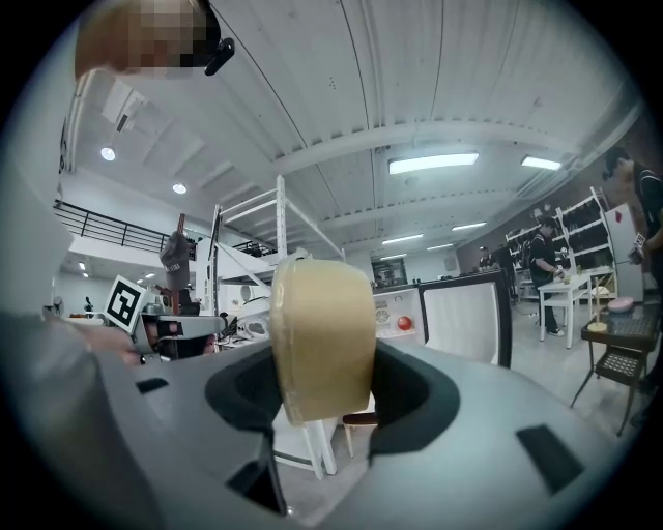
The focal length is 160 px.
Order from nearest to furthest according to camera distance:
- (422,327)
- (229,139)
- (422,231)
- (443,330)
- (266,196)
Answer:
(443,330) → (422,327) → (266,196) → (229,139) → (422,231)

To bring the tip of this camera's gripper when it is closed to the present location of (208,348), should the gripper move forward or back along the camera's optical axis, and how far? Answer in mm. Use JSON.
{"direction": "forward", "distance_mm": 106}

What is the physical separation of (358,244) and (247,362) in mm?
5020

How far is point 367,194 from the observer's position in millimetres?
2670

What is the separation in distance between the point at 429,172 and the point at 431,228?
2.521 metres

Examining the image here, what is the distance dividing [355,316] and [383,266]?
5.296 metres

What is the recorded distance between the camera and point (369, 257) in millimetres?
5190

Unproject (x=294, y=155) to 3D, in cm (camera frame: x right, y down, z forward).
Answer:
(-42.3, -124.5, 158.9)

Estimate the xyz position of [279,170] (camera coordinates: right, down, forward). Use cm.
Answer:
(-61.5, -109.7, 164.8)

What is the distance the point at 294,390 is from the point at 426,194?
142.58 inches

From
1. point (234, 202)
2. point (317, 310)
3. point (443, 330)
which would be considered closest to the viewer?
point (317, 310)

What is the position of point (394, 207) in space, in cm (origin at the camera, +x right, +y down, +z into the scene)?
(135.9, -119.1, 313.5)

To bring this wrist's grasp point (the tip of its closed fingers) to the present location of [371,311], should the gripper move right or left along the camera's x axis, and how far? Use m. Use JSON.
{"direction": "right", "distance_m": 0.029}

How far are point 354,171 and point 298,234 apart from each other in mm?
1365

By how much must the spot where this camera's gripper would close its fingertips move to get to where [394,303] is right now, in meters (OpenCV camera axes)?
(0.408, 0.209, 0.832)

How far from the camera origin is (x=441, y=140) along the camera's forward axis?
1.446 m

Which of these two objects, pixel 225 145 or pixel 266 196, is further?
pixel 225 145

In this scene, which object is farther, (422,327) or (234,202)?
(234,202)

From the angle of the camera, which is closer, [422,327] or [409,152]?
[422,327]

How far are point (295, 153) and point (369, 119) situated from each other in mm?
897

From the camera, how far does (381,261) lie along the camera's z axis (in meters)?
5.110

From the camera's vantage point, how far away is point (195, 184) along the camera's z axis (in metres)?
1.847

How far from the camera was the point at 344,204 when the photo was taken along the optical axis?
2.935 metres

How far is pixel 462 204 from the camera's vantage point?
290.5 centimetres

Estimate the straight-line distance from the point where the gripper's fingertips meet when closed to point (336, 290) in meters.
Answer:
0.050

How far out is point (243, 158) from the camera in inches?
52.34

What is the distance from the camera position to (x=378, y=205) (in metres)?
3.090
